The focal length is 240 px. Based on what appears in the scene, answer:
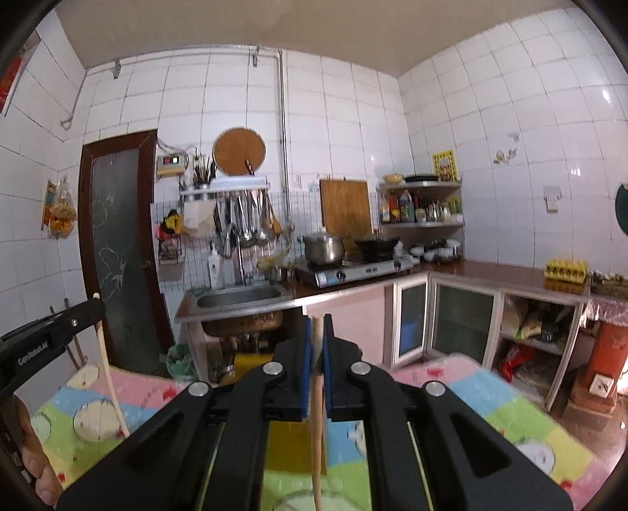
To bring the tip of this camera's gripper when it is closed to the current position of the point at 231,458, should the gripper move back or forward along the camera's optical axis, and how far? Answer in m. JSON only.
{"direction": "back", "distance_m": 0.090}

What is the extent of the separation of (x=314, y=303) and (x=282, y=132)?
125.1cm

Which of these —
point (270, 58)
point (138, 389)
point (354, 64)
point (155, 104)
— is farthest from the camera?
point (354, 64)

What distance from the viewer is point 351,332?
1.390 m

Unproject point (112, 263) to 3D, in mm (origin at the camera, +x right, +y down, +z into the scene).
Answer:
(-1404, 34, 1245)

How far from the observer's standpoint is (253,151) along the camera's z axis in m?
1.545

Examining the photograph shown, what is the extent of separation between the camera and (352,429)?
0.331 meters

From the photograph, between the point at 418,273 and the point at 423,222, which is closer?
the point at 418,273

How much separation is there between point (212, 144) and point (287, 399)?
5.749 feet

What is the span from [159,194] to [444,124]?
7.839 feet

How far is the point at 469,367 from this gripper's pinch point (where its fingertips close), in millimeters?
490

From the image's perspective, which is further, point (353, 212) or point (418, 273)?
point (353, 212)

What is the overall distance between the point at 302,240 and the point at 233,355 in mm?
880

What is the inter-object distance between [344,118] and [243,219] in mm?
1247

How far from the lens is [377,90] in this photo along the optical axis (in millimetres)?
1969

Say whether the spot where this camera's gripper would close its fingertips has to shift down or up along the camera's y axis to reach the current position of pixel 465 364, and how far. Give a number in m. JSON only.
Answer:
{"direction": "down", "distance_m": 0.203}

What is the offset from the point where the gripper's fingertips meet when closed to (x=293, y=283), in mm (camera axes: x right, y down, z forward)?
(-132, 120, 1332)

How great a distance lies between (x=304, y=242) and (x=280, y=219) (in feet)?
1.044

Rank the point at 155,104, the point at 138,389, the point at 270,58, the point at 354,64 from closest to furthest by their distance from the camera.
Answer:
1. the point at 138,389
2. the point at 155,104
3. the point at 270,58
4. the point at 354,64

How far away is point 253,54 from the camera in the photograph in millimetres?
1434

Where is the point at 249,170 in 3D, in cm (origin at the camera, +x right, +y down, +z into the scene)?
(-45.1, -60.3, 154.8)

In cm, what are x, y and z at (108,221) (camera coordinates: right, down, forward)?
(-142.2, -25.6, 120.7)

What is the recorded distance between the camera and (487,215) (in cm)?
154.2

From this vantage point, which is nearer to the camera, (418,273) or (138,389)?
(138,389)

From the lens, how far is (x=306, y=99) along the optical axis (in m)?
1.684

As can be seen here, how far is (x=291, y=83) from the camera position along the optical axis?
5.307 ft

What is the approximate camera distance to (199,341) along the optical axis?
46.35 inches
